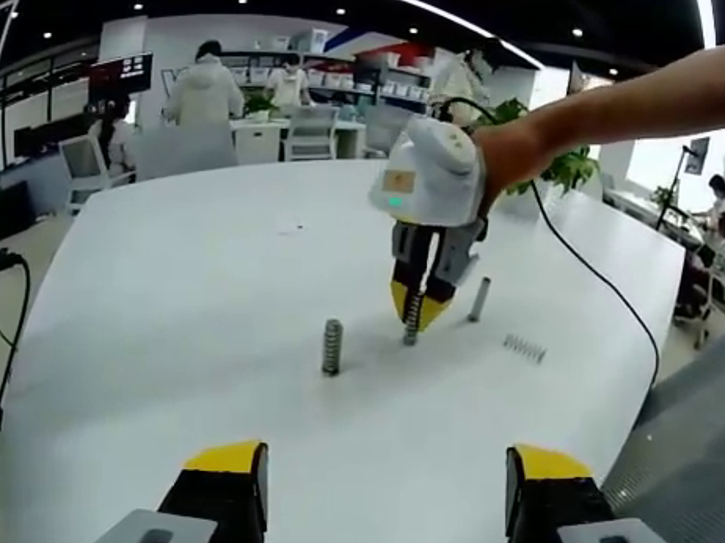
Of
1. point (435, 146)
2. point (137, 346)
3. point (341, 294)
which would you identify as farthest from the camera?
point (341, 294)

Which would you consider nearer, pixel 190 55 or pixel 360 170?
pixel 360 170

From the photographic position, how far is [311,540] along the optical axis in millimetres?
161

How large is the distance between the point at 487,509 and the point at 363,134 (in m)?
3.161

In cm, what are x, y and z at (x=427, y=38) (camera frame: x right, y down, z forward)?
(113.0, -458.1, 522.0)

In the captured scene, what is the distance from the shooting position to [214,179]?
88.8cm

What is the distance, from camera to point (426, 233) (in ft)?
0.988

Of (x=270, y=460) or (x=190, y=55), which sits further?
(x=190, y=55)

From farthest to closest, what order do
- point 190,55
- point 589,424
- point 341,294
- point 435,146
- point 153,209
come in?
point 190,55, point 153,209, point 341,294, point 589,424, point 435,146

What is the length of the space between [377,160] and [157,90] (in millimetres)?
5142

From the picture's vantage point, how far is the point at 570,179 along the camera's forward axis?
0.800 m

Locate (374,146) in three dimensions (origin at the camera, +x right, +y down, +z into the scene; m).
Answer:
(0.079, -0.996, 2.517)

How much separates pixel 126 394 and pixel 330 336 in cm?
20.9

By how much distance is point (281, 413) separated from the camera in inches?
10.01

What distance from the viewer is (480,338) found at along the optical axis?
1.211 ft

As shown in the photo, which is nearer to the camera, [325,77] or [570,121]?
[570,121]

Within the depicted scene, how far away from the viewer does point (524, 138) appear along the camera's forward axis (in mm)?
229

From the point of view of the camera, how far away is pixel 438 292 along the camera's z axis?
298 millimetres

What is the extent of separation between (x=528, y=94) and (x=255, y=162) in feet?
17.031

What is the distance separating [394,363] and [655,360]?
1.359 feet

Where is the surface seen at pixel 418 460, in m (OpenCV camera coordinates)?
(0.041, 0.146, 0.225)

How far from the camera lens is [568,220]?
96.3cm

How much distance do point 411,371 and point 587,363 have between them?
0.780 feet
